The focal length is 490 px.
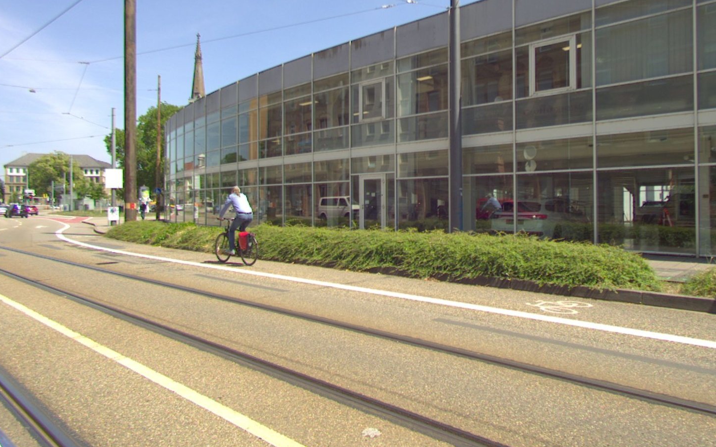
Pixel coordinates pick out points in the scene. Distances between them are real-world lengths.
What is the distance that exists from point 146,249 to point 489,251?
1302 cm

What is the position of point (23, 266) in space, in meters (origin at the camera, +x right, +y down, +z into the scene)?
(-8.01, 0.99, 12.41)

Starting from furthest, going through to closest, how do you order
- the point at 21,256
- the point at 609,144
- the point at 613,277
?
1. the point at 21,256
2. the point at 609,144
3. the point at 613,277

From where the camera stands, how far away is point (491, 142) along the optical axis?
1382 centimetres

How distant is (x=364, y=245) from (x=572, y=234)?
7.54 metres

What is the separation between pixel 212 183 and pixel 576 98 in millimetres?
22371

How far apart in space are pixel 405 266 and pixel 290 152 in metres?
13.1

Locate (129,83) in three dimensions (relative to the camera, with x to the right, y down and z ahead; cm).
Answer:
(-1065, -637, 2342)

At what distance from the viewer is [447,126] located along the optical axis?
48.3 ft

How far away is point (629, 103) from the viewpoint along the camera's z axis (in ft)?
36.9

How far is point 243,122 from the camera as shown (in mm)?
27984

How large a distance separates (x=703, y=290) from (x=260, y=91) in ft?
62.5

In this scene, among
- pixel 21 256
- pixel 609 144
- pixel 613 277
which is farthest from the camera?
pixel 21 256

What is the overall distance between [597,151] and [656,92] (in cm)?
181

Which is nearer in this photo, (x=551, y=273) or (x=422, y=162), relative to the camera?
(x=551, y=273)

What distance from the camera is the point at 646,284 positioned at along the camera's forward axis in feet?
23.9

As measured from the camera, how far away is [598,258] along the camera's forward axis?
7.73 meters

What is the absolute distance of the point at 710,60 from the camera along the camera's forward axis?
1025cm

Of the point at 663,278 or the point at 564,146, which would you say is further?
the point at 564,146

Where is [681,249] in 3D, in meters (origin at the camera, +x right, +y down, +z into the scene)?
(7.22, 0.56, 10.72)

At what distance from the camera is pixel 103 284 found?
941 centimetres

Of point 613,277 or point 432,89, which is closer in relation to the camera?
point 613,277

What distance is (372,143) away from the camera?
1716cm
